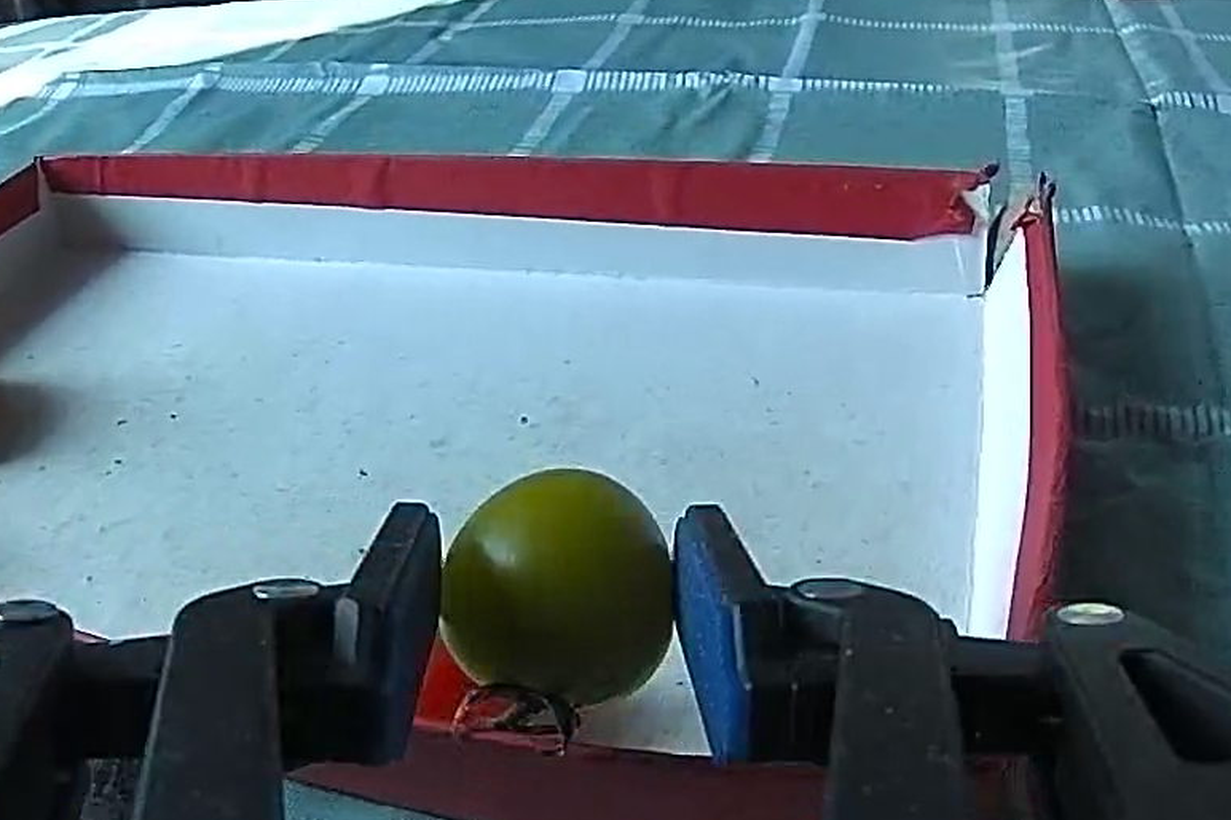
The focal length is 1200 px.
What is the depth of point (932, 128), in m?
0.422
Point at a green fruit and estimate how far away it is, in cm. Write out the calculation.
Location: (563, 570)
Endpoints: (557, 469), (557, 696)
Span in pixels = 696 - 469 = 227 px
Actual span ≈ 2.8 cm
Distance from the camera = focal length * actual span / span in pixels = 1200 * 2.8 / 227 = 14.8 cm
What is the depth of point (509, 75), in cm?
51.7
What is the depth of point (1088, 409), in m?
0.263
